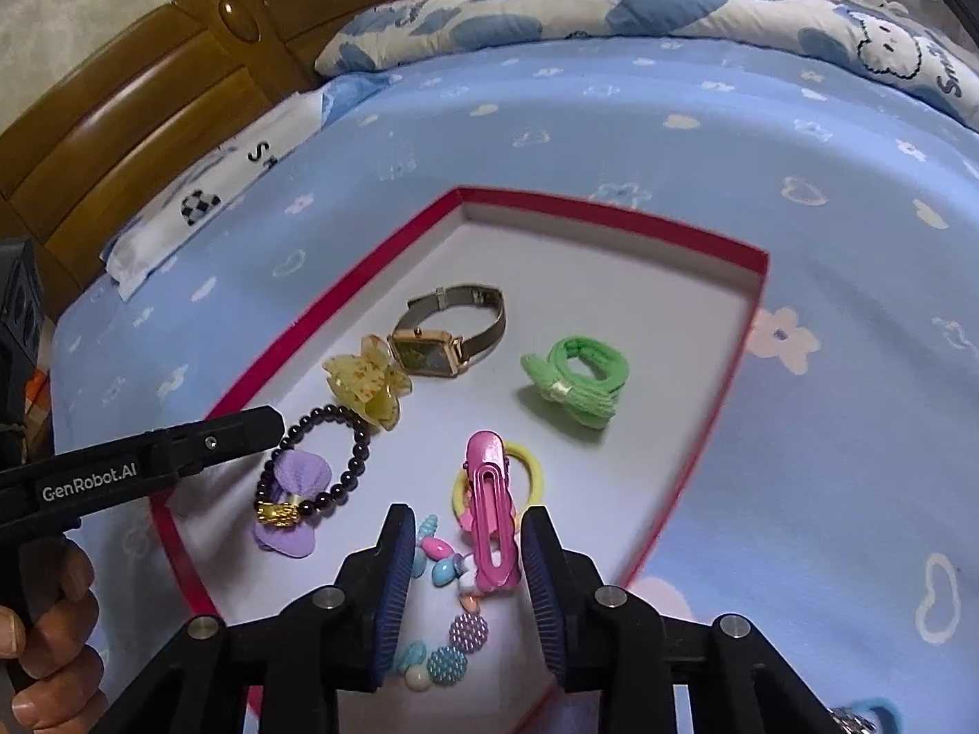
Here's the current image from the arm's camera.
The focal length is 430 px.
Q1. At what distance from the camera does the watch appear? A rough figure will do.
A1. ~0.21 m.

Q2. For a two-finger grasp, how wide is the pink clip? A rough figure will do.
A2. ~0.02 m.

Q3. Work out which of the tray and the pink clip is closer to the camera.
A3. The pink clip.

